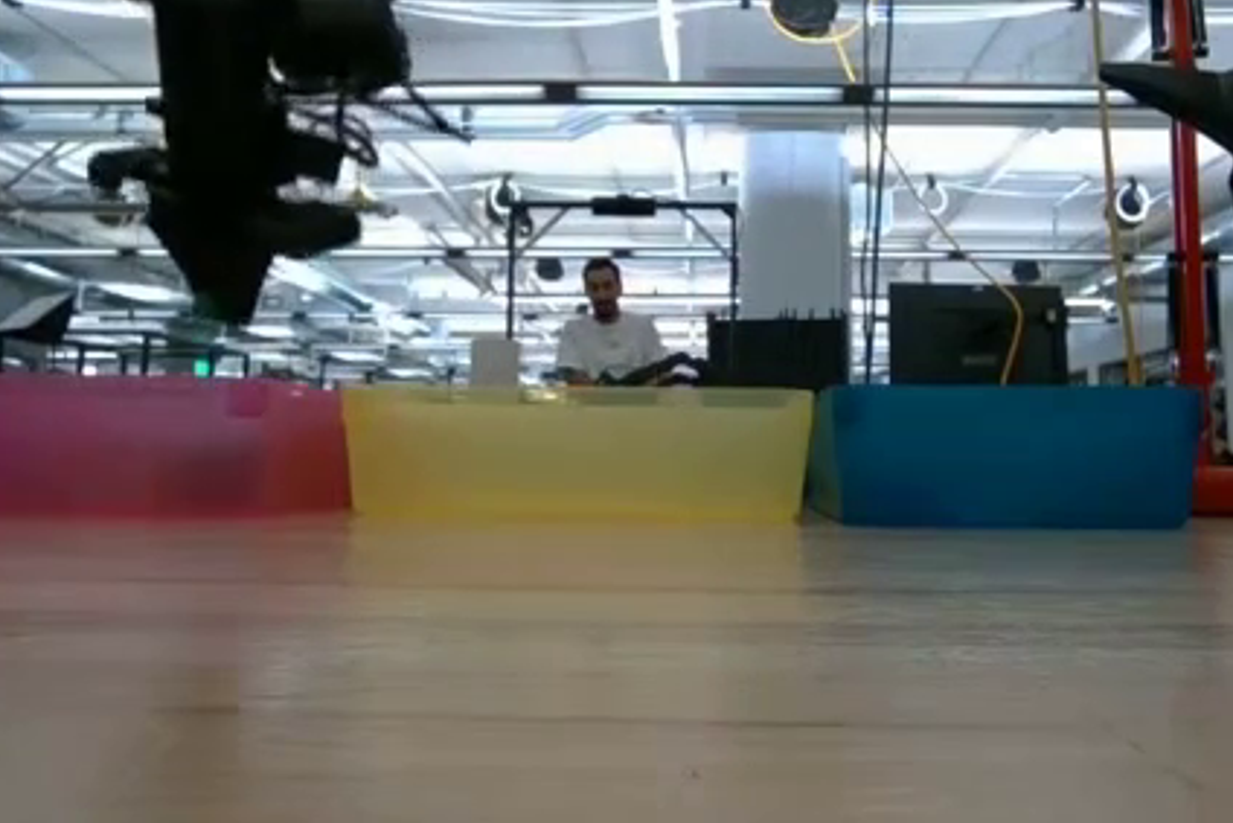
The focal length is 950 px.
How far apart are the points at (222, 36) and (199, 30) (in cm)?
1.1
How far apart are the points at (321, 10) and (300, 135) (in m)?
0.079
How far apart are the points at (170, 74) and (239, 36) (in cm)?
4.3
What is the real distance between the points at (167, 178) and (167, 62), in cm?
6.9
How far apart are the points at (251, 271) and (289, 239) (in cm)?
9.1
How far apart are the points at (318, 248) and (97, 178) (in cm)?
16.8
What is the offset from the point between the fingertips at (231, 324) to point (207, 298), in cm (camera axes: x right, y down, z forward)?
-0.8, -1.6, -1.4
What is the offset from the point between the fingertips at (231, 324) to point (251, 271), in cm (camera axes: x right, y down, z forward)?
2.5, -3.2, -2.4
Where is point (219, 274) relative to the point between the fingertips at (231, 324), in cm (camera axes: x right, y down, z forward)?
1.7, -2.8, -4.8
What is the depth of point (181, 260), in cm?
58.4
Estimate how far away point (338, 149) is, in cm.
61.7
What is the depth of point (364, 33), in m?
0.571
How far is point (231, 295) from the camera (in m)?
0.588
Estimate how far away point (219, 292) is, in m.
0.586
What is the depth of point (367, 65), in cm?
58.3
